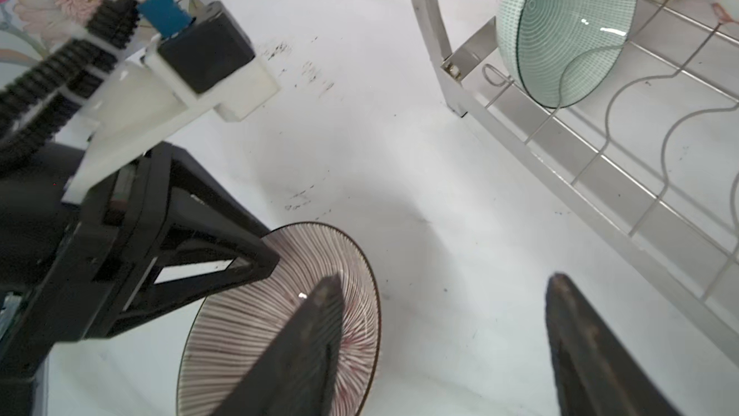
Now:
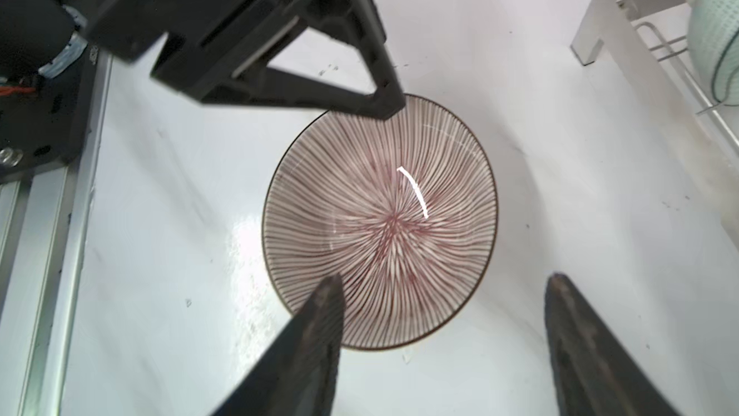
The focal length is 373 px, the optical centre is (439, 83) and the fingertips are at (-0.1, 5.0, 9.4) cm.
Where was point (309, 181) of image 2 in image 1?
[224, 345]
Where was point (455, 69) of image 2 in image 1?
[354, 171]
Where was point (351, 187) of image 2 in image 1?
[271, 330]
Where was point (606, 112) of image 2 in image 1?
[489, 151]
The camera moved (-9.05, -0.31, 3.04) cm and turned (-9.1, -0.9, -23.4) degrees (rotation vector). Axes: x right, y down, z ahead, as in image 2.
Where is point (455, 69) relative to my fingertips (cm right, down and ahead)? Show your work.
Match in image 1: (354, 171)
Lens distortion: small
Corrected for the turn = (354, 171) rotated by (9.1, 0.9, 23.4) degrees = (346, 73)
Parallax in x = 346 - 455 = -109 px
Pixels from centre = 346 - 439 = -93 px
Depth = (focal length · move right - pixels from centre · move ahead) / parallax = (373 · (-9.05) - (-93) · 3.04) / (-109) = (-3375.65 - (-282.72)) / (-109) = -3092.93 / (-109) = 28.4 cm
Right of the camera = (x - centre x) · depth / focal length = (455 - 439) · 28.4 / 373 = 1.2 cm
Down from the camera = (y - centre y) · depth / focal length = (69 - 83) · 28.4 / 373 = -1.1 cm
From the fingertips = (right, down, depth) - fingertips = (1.2, -1.1, 28.4) - (-0.1, 5.0, 9.4) = (1.3, -6.1, 19.0) cm
If I closed now, would that point be between the fingertips? no
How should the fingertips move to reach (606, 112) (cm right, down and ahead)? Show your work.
Match in image 1: (489, 151)
Lens distortion: small
Corrected for the turn = (489, 151) rotated by (9.1, 0.9, 23.4) degrees = (475, 108)
Parallax in x = 475 - 606 = -131 px
Pixels from centre = 475 - 439 = 36 px
Depth = (focal length · move right - pixels from centre · move ahead) / parallax = (373 · (-9.05) - 36 · 3.04) / (-131) = (-3375.65 - 109.44) / (-131) = -3485.09 / (-131) = 26.6 cm
Right of the camera = (x - centre x) · depth / focal length = (606 - 439) · 26.6 / 373 = 11.9 cm
Down from the camera = (y - centre y) · depth / focal length = (112 - 83) · 26.6 / 373 = 2.1 cm
From the fingertips = (right, down, depth) - fingertips = (11.9, 2.1, 26.6) - (-0.1, 5.0, 9.4) = (12.0, -2.9, 17.2) cm
If I closed now, would that point be between the fingertips? no
